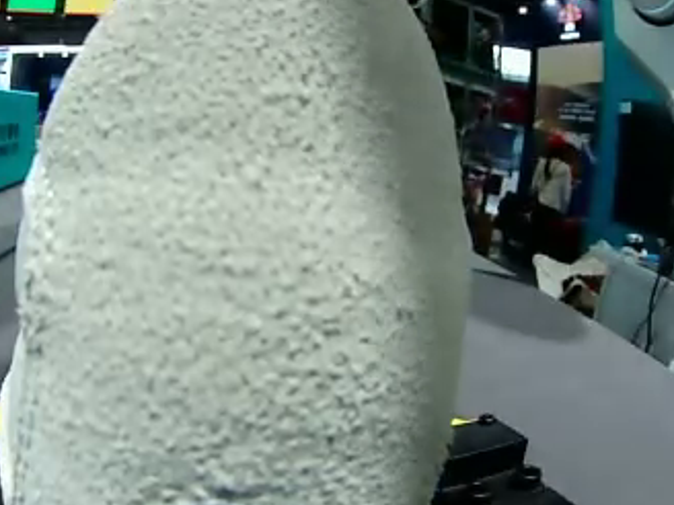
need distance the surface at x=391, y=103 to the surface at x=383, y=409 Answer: approx. 39 mm
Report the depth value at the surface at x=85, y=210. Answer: approx. 45 mm
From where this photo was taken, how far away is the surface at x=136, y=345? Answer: approx. 44 mm
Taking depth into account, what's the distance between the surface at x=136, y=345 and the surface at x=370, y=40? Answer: approx. 49 mm
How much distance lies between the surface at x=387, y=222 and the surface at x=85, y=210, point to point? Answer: approx. 37 mm
